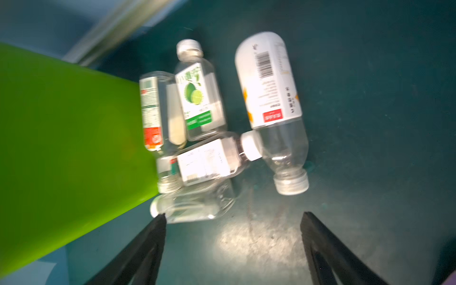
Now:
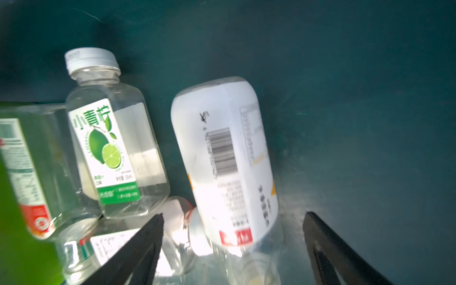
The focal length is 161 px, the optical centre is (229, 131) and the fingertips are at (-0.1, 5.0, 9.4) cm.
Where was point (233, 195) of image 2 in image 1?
[270, 88]
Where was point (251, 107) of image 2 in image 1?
[280, 44]
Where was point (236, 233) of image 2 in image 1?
[273, 111]
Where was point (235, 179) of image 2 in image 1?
[271, 79]
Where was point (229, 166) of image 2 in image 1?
[268, 72]
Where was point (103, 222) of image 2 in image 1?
[187, 145]
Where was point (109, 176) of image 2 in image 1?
[194, 110]
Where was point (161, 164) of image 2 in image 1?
[223, 112]
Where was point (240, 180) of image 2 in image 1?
[274, 80]
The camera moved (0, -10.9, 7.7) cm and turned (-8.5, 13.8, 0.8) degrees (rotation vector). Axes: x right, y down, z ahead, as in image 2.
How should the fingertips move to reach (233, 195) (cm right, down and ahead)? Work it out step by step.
In image 1: (270, 88)
Lens distortion: small
Corrected for the turn = (270, 88) rotated by (8.5, -13.8, -0.8) degrees = (231, 63)
Disparity in y = 63 - 195 = -132 px
Pixels from centre = 63 - 131 = -68 px
Depth = (focal length * move down - pixels from centre * move ahead) / disparity = (161 * (-10.9) - (-68) * 7.7) / (-132) = (-1754.9 - (-523.6)) / (-132) = -1231.3 / (-132) = 9.3 cm
Right of the camera ~ 0.2 cm
Down from the camera ~ 3.5 cm
From the fingertips = (right, down, depth) - fingertips = (0.2, 3.5, 9.3) - (-0.1, 5.0, 9.4) = (0.3, -1.5, -0.1) cm
Between the fingers? maybe
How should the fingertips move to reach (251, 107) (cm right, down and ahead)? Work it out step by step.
In image 1: (280, 44)
Lens distortion: small, but non-square pixels can throw off triangulation
Depth by eye ~ 10.4 cm
Right of the camera ~ 1.4 cm
Down from the camera ~ -1.4 cm
From the fingertips = (right, down, depth) - fingertips = (1.4, -1.4, 10.4) - (-0.1, 5.0, 9.4) = (1.5, -6.4, 1.0) cm
Between the fingers? no
